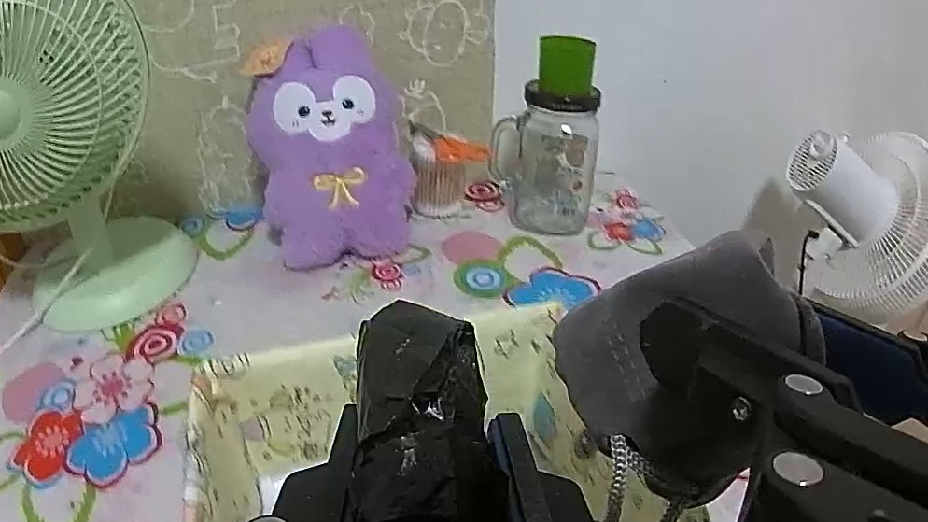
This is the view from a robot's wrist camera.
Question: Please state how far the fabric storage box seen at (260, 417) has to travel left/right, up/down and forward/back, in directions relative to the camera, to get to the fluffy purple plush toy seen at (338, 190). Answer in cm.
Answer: right 1.1 cm, up 14.6 cm, forward 19.9 cm

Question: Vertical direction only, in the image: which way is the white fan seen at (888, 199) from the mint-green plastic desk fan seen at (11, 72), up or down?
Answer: down

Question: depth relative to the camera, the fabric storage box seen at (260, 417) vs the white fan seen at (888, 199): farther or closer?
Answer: closer

